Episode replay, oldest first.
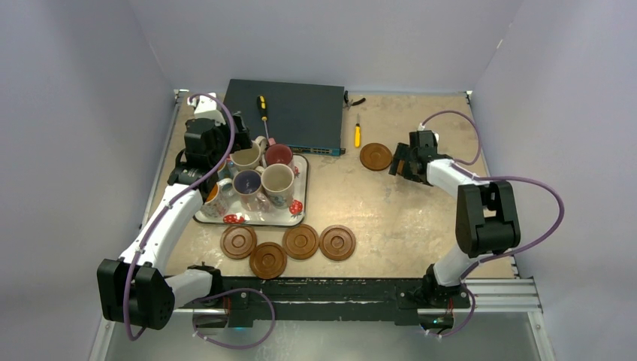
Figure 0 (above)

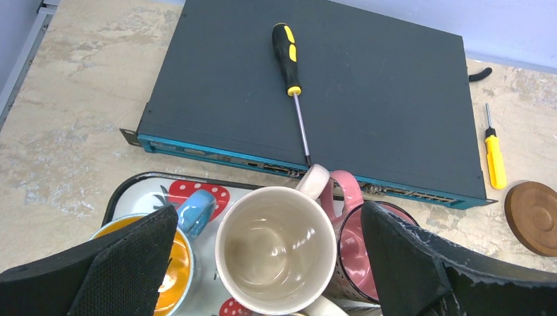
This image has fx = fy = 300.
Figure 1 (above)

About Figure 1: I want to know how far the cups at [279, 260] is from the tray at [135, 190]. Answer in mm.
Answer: 185
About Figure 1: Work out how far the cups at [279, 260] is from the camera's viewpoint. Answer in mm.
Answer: 349
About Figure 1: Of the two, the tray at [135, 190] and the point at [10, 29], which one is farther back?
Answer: point at [10, 29]
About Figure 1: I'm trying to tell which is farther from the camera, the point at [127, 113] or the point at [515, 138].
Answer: point at [515, 138]
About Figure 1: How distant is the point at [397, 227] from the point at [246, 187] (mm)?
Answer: 281
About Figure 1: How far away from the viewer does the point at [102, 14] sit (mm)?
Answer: 445
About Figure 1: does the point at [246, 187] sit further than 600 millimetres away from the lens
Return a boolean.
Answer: False
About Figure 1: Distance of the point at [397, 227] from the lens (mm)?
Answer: 106
